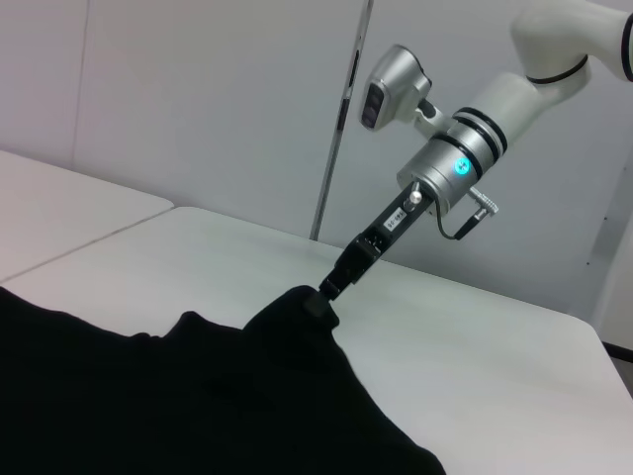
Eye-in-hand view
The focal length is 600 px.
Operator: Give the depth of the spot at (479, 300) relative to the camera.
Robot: That's 75.0 centimetres.
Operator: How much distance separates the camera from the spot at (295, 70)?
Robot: The depth is 78.1 centimetres.
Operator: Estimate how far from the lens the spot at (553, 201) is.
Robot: 76.6 centimetres.
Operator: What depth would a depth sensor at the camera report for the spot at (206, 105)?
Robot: Roughly 81.7 centimetres.
